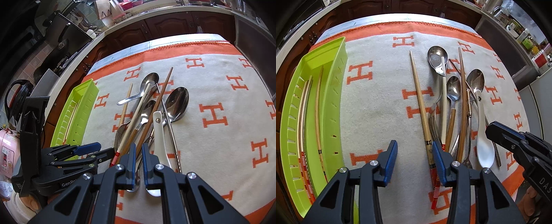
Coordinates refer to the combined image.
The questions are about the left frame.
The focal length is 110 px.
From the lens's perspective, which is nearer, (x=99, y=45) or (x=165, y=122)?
(x=165, y=122)

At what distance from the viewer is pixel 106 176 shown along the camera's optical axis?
2.66 inches

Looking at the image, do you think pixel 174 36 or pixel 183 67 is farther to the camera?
pixel 174 36

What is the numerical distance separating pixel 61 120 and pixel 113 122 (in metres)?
0.209

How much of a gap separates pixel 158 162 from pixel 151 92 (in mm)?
156

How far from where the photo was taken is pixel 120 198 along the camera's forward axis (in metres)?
0.141

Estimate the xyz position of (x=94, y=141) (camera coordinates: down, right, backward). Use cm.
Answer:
(5.4, -10.2, -22.7)

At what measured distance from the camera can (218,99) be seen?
0.151 m

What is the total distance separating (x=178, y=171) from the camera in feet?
0.428

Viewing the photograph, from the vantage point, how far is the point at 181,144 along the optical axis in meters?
0.149

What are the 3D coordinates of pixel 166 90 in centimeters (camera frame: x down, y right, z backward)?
(-6.0, 5.9, -20.8)

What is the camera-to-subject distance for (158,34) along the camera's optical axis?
62.5 centimetres

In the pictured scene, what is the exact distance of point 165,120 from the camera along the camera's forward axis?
0.173m

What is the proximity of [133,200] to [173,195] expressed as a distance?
0.124 m

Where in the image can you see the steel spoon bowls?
[177, 103]

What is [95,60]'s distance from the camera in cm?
61.4

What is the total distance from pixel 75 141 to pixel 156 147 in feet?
0.655

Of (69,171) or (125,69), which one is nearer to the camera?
(69,171)
